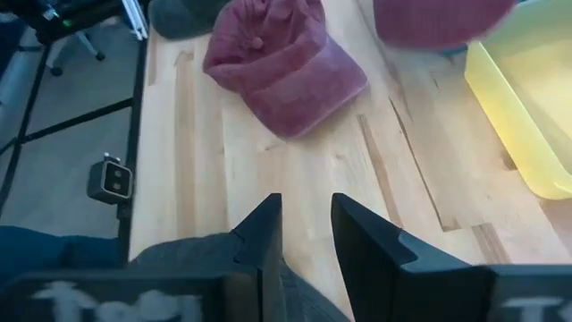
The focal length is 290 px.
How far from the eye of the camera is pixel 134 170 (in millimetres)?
423

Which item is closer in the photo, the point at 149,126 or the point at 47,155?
the point at 149,126

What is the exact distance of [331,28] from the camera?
0.429 meters

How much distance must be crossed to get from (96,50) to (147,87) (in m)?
2.080

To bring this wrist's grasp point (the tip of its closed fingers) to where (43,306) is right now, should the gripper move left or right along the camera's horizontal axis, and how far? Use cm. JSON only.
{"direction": "left", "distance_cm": 3.9}

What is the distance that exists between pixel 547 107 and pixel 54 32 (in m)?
0.880

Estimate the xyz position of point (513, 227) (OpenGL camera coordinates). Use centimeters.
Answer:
(21.2, -6.2, -26.6)

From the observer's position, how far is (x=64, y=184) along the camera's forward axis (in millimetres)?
1639

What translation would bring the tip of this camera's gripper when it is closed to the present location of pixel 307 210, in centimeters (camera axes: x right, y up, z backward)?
(1.5, -3.7, -21.9)

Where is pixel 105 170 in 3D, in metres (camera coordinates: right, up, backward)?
(-0.229, -0.012, -0.369)

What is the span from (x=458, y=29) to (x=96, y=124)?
201.3 centimetres

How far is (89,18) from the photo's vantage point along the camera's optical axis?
624 mm

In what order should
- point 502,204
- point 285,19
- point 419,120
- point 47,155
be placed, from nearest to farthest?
point 502,204, point 419,120, point 285,19, point 47,155

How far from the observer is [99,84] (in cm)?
193.6

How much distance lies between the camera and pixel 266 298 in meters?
0.067

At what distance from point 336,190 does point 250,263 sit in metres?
0.277

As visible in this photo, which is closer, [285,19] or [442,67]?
[442,67]

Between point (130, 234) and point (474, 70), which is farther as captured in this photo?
point (130, 234)

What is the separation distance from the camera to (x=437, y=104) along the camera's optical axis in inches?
13.18

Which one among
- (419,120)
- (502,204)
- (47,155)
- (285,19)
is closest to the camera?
(502,204)

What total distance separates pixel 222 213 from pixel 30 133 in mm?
2285

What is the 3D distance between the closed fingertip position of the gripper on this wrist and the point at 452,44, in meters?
0.228

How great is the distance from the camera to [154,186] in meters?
0.402

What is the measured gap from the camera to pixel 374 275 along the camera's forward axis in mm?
71

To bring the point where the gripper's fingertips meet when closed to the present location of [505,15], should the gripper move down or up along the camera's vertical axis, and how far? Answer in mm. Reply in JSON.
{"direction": "up", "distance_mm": 131}

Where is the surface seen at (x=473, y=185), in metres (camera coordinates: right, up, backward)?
(0.189, -0.025, -0.290)

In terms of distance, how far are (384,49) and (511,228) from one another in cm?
25.4
